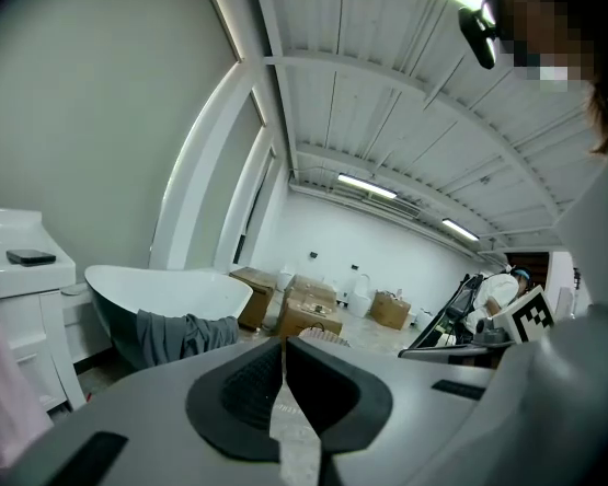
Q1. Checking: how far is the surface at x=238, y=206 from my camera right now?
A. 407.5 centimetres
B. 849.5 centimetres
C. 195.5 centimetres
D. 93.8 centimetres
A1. C

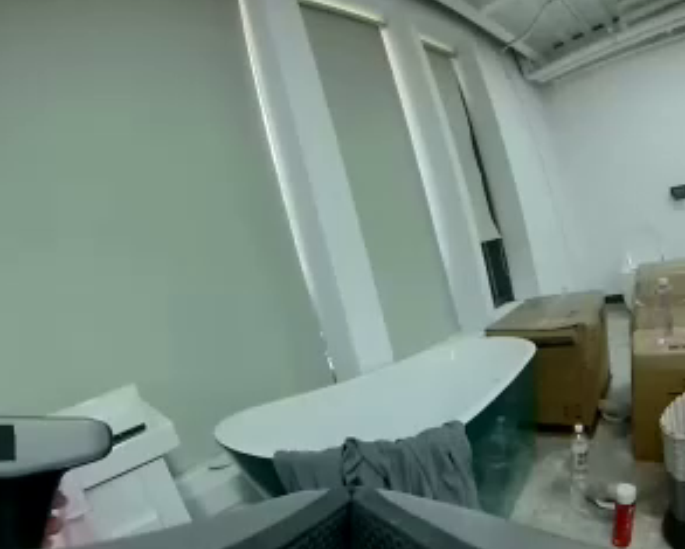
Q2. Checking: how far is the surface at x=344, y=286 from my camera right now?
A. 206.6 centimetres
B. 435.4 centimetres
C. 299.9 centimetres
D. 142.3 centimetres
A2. D

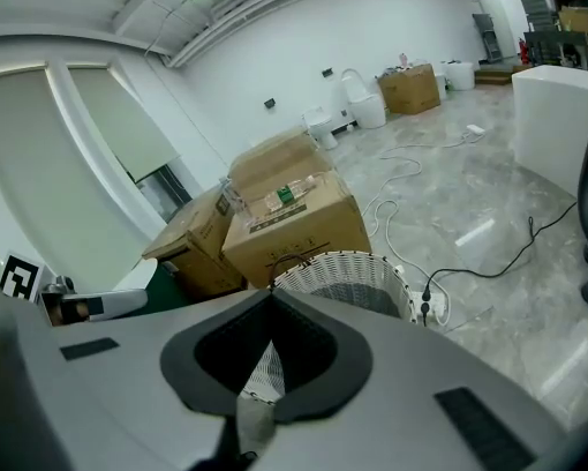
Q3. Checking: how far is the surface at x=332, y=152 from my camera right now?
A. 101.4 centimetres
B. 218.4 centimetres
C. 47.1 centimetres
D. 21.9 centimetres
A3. B

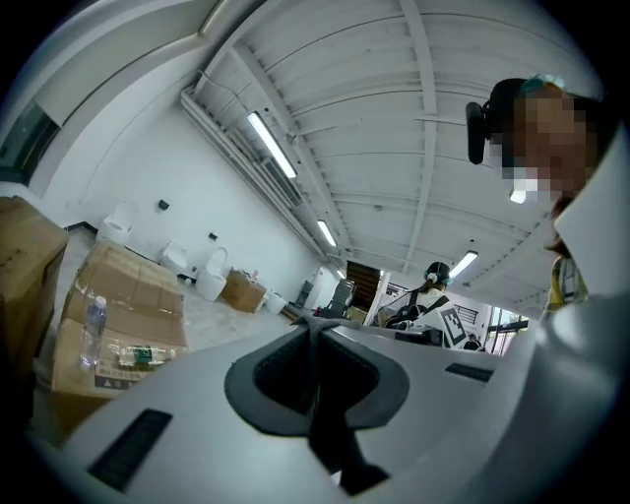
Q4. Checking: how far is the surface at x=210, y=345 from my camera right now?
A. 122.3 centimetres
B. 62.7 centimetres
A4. A

